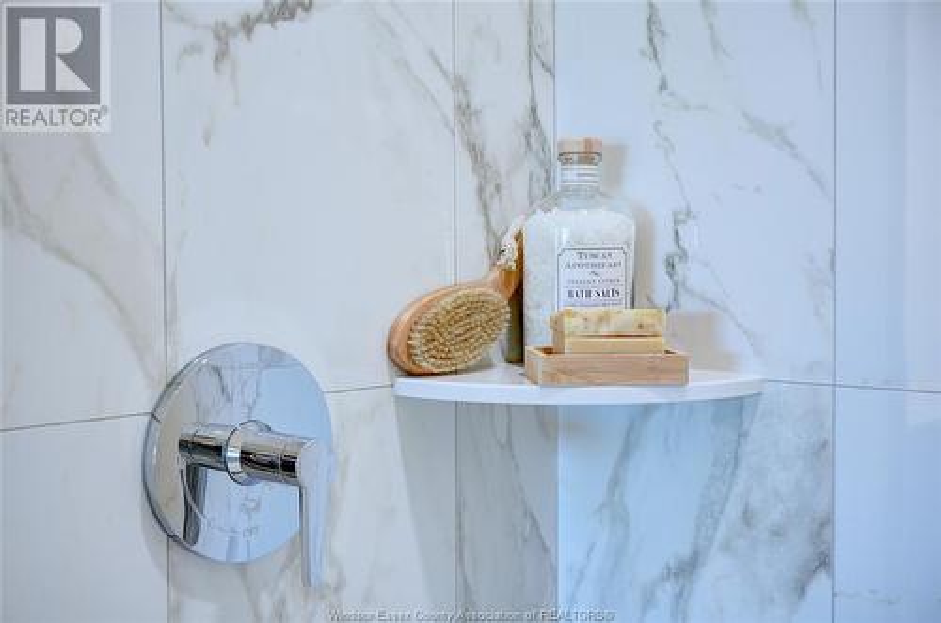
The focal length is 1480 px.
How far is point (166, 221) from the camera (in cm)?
106.3
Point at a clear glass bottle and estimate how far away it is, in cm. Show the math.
Location: (576, 245)
Endpoints: (550, 343), (595, 140)
Span in the image = sqrt((595 - 550)^2 + (343 - 140)^2) = 208 px
True span ≈ 17.5 cm
Depth = focal length * true span / span in the image = 1480 * 17.5 / 208 = 124.5 cm
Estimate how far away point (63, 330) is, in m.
1.008
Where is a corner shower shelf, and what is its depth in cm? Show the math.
Location: (535, 394)
Endpoints: (396, 390), (761, 390)
Span in the image = 761 - 396 = 365 px
True span ≈ 29.3 cm
Depth = focal length * true span / span in the image = 1480 * 29.3 / 365 = 118.8 cm
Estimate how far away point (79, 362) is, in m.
1.017
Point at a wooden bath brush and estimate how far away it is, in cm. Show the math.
Location: (458, 319)
Endpoints: (401, 367), (522, 260)
Span in the image = sqrt((522 - 401)^2 + (367 - 260)^2) = 162 px
True span ≈ 13.4 cm
Depth = focal length * true span / span in the image = 1480 * 13.4 / 162 = 122.4 cm
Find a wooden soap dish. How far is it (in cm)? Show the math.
Location: (606, 367)
Endpoints: (526, 367), (687, 369)
Span in the image = sqrt((687 - 526)^2 + (369 - 367)^2) = 161 px
True span ≈ 12.8 cm
Depth = focal length * true span / span in the image = 1480 * 12.8 / 161 = 117.7 cm
